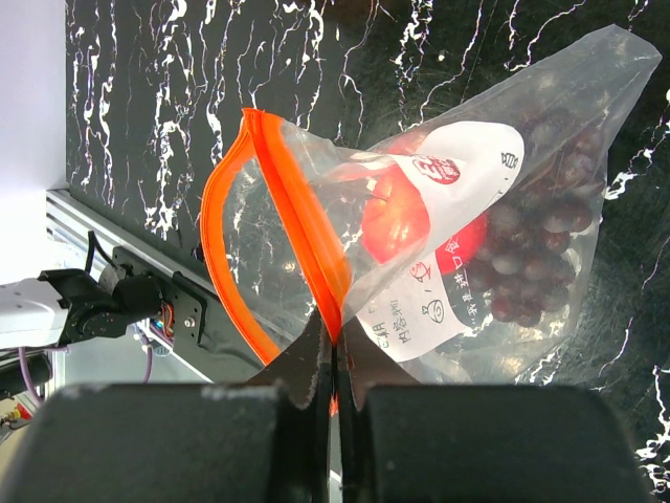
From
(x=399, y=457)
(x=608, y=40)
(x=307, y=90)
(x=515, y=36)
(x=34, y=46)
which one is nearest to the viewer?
(x=399, y=457)

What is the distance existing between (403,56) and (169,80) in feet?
1.003

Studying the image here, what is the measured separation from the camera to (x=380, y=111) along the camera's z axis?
366 millimetres

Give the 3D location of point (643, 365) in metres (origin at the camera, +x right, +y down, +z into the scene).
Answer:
(0.226, 0.081, 0.300)

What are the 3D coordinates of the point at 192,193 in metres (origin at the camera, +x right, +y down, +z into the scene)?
(-0.185, -0.079, 0.515)

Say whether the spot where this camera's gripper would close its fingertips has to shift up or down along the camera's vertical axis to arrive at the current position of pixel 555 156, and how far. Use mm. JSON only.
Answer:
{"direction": "up", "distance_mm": 89}

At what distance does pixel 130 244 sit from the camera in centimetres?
60.3

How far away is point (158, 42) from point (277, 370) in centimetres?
53.7

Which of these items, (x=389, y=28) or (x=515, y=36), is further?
(x=389, y=28)

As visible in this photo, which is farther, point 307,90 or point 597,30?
point 307,90

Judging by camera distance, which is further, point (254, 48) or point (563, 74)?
point (254, 48)

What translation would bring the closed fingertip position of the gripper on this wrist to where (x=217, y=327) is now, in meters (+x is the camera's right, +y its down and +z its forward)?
(-0.158, 0.074, 0.387)

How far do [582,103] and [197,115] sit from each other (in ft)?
1.302

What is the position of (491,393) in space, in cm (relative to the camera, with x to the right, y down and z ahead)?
(1.2, 1.1, 3.3)

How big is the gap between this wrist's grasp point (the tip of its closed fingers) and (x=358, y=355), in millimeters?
57

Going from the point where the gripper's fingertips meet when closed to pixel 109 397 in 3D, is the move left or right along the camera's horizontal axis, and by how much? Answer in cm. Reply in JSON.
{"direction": "left", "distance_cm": 1.7}

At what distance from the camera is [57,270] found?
19.01 inches

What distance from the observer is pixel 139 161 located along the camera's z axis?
556 millimetres

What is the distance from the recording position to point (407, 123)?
35.5cm

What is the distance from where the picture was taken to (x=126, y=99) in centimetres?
54.5

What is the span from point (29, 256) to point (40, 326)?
15.64 inches

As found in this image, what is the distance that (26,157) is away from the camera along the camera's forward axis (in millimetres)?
657

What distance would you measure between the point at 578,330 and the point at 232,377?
40.7 cm

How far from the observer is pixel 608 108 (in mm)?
278

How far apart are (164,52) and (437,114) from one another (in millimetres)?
351

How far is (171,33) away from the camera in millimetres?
478

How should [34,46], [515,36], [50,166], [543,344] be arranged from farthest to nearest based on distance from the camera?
[50,166], [34,46], [543,344], [515,36]
